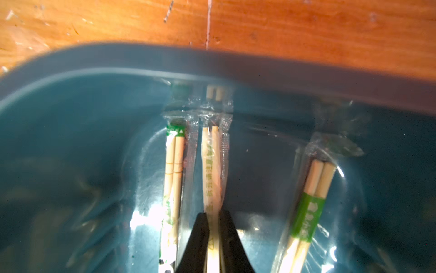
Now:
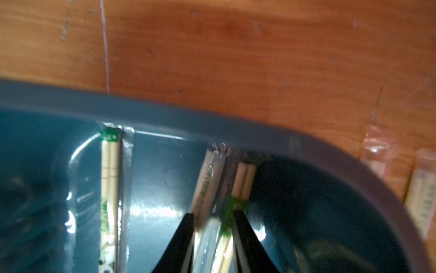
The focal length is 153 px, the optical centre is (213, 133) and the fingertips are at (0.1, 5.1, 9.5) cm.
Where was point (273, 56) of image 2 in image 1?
[387, 51]
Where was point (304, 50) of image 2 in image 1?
[422, 46]
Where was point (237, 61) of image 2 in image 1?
[346, 55]
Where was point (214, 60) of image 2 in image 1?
[322, 52]
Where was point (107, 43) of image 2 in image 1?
[210, 27]
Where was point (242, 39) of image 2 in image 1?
[355, 31]
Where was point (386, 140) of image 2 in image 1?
out of view
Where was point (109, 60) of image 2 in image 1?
[209, 44]
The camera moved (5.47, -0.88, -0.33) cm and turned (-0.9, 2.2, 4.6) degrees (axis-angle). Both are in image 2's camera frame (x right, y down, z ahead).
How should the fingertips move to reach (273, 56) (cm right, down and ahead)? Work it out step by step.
In image 1: (387, 51)
Lens distortion: small
Corrected for the turn = (387, 51) rotated by (0.9, -2.2, -4.6) degrees = (369, 38)
Parallax in x = 369 - 273 = 96 px
Pixels from centre = 369 - 213 = 156 px
Depth = (focal length * move right - pixels from centre * move ahead) / parallax = (153 * 5.47 - 156 * (-0.33)) / 96 = (836.91 - (-51.48)) / 96 = 888.39 / 96 = 9.3 cm
Right of the camera: about 3.7 cm
Down from the camera: about -4.3 cm
From the fingertips = (right, down, depth) - fingertips = (3.7, -4.3, 9.3) - (0.1, 5.1, 9.5) = (3.6, -9.4, -0.2) cm
Is that point where the fingertips would close? no
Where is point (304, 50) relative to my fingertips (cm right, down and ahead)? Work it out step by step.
In image 1: (422, 46)
Lens distortion: small
Corrected for the turn = (422, 46) rotated by (0.9, -2.2, -4.6) degrees = (401, 31)
Parallax in x = 401 - 304 = 97 px
Pixels from centre = 401 - 213 = 188 px
Depth = (focal length * move right - pixels from centre * move ahead) / parallax = (153 * 5.47 - 188 * (-0.33)) / 97 = (836.91 - (-62.04)) / 97 = 898.95 / 97 = 9.3 cm
Right of the camera: about 5.5 cm
Down from the camera: about -4.7 cm
From the fingertips = (right, down, depth) - fingertips = (5.5, -4.7, 9.3) - (0.1, 5.1, 9.5) = (5.4, -9.8, -0.2) cm
Is that point where the fingertips would close? no
